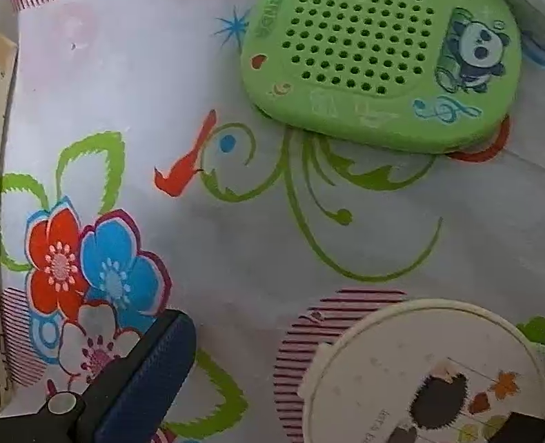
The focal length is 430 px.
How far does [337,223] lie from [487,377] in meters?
0.064

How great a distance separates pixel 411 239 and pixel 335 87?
5.1 cm

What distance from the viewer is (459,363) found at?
107 millimetres

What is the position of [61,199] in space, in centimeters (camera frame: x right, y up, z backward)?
(-8.1, 0.7, -14.6)

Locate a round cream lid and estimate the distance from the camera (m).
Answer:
(425, 408), 0.106 m

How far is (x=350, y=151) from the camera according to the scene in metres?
0.127

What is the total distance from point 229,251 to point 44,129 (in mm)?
95

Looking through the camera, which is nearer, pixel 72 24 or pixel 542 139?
pixel 542 139

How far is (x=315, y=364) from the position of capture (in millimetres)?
116

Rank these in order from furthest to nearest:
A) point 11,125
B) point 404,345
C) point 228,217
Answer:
point 11,125 → point 228,217 → point 404,345

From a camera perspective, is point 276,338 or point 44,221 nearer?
point 276,338

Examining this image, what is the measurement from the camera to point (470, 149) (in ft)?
0.392

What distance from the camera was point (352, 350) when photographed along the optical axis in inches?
4.47

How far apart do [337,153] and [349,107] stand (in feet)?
0.049

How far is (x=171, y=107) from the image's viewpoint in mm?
141

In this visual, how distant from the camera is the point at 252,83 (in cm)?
12.9

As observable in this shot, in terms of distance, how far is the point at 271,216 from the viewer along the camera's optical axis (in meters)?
0.129

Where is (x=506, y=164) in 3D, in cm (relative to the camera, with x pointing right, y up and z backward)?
(7.2, 1.7, -11.7)
